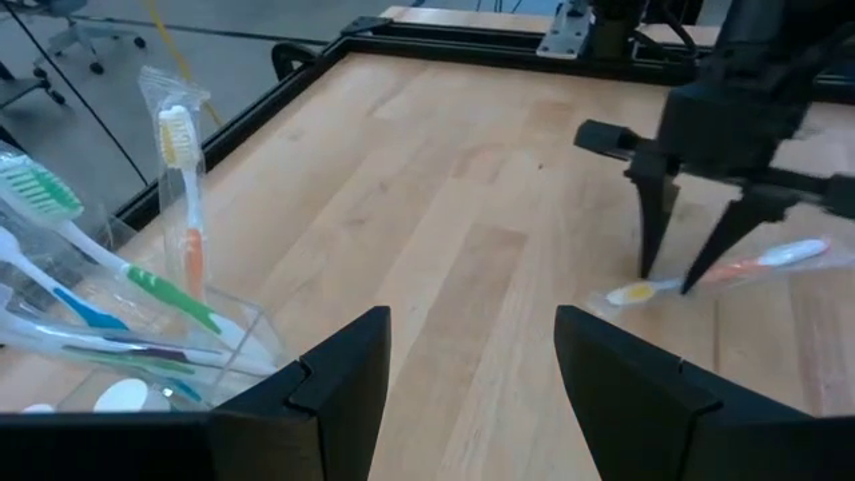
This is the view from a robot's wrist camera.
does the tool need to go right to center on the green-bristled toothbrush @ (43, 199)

Nope.

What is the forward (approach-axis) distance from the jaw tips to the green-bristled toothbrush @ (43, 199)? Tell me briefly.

To be level with the green-bristled toothbrush @ (43, 199), the gripper must still advance 6.5cm.

